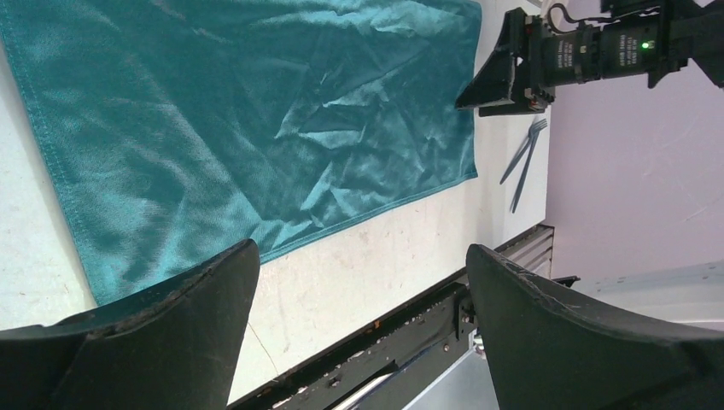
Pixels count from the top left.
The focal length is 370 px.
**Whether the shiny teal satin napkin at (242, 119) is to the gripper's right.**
no

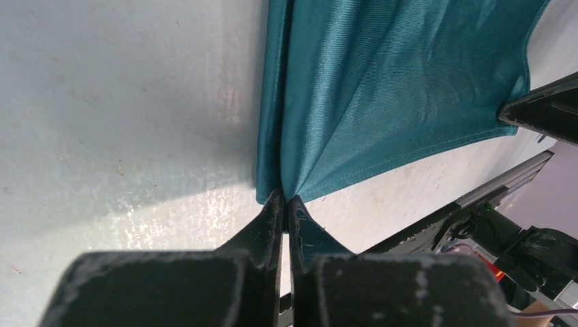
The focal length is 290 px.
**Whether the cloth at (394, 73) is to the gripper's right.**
yes

